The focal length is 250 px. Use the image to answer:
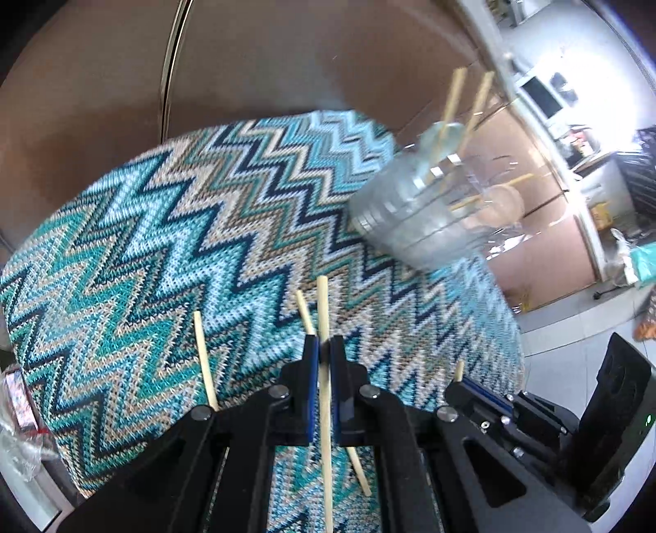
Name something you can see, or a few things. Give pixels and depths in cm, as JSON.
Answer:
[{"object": "zigzag cloth", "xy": [164, 254], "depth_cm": 15.6}]

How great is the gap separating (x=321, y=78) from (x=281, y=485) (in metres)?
0.441

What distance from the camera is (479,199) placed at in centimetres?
17.6

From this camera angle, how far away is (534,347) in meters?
0.827

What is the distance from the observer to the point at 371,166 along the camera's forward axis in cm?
33.2

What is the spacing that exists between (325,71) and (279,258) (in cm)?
26.6

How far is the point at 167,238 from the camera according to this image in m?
0.161

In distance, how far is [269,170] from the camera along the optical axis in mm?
235

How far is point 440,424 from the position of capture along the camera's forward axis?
6.0 cm

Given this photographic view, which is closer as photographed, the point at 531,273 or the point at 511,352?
the point at 511,352

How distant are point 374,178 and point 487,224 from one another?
0.121 m

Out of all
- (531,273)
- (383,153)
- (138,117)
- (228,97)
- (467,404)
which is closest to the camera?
(467,404)

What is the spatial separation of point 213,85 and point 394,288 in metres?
0.297

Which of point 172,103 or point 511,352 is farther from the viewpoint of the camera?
point 511,352

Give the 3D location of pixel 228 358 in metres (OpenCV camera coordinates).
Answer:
(-0.065, 0.056, 0.156)

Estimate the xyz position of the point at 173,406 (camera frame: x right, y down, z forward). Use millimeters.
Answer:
(-97, 84, 124)

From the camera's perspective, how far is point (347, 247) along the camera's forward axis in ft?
0.811

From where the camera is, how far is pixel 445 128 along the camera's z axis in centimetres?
16.1
